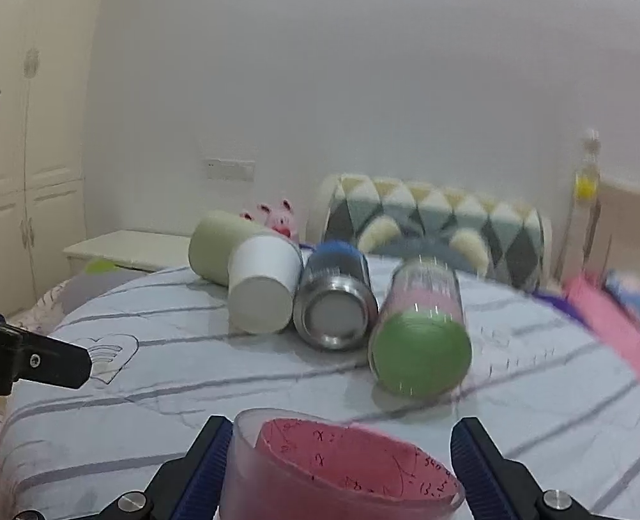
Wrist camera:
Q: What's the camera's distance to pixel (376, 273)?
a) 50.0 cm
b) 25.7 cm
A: a) 50.0 cm
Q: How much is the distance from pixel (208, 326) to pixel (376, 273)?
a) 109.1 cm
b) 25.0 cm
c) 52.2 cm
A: b) 25.0 cm
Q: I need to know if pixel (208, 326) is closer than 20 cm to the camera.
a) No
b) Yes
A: a) No
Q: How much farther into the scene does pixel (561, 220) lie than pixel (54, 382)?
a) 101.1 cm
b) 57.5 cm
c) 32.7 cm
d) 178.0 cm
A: a) 101.1 cm
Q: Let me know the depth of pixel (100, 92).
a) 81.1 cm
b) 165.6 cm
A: b) 165.6 cm
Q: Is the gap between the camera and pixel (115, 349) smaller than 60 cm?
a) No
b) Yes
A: b) Yes
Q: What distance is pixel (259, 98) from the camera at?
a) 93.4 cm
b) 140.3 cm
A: b) 140.3 cm
